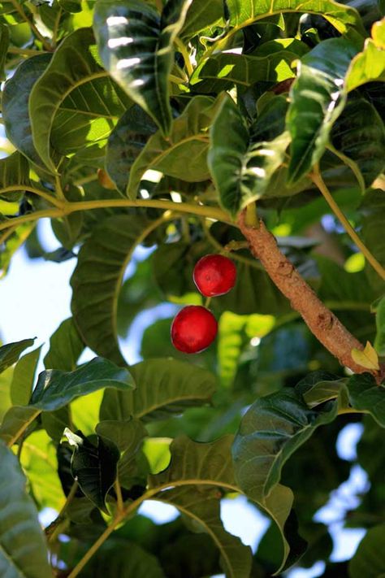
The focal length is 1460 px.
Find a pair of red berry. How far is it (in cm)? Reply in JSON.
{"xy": [199, 316], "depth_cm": 59.3}
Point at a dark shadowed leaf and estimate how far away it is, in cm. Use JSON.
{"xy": [160, 391], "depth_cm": 64.5}
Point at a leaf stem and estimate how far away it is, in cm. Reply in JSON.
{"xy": [184, 55], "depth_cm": 53.1}
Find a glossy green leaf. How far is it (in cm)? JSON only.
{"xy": [273, 452], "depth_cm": 50.5}
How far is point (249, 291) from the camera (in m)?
0.71
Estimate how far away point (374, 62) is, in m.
0.46
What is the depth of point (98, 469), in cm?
55.3
